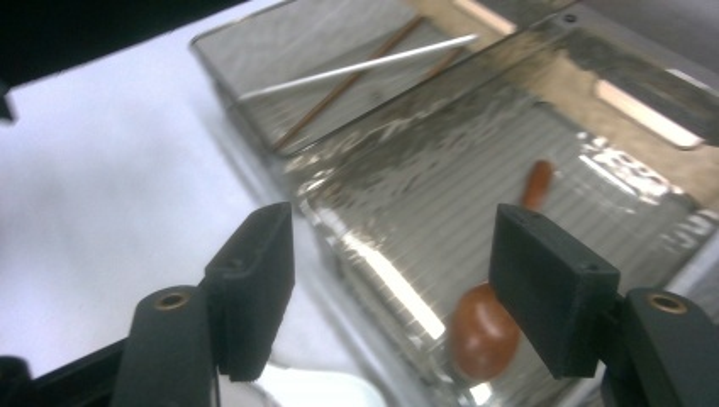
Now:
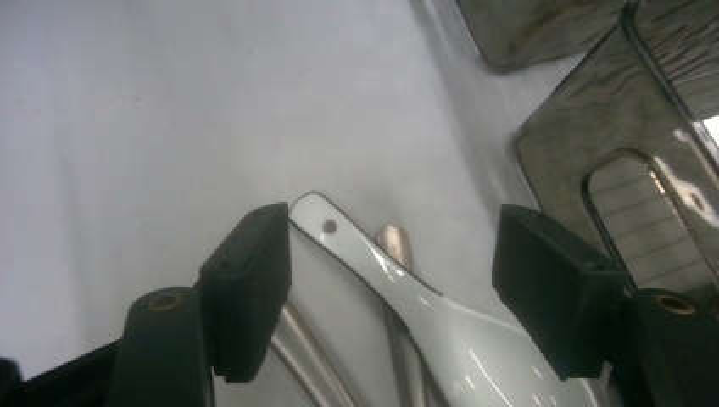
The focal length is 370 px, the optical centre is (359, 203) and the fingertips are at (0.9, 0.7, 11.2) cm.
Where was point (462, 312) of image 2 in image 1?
[303, 375]
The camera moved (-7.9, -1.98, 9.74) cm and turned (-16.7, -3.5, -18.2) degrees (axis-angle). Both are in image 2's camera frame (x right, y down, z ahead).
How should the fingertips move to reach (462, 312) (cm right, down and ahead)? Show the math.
In image 1: (303, 375)
Lens distortion: small
Without the rotation = (303, 375) rotated by (16.7, 3.5, 18.2) degrees = (299, 237)
Disparity in x = 299 − 462 = -163 px
Pixels from centre = 299 − 359 = -60 px
Depth = (focal length × move right − pixels from centre × move ahead) / disparity = (370 × (-7.9) − (-60) × 9.74) / (-163) = (-2923 − (-584.4)) / (-163) = -2338.6 / (-163) = 14.3 cm
Right of the camera = (x − centre x) × depth / focal length = (462 − 359) × 14.3 / 370 = 4.0 cm
Down from the camera = (y − centre y) × depth / focal length = (312 − 203) × 14.3 / 370 = 4.2 cm
Offset = (right, down, depth) − fingertips = (4.0, 4.2, 14.3) − (0.9, 0.7, 11.2) = (3.1, 3.5, 3.1) cm
Between the fingers? no
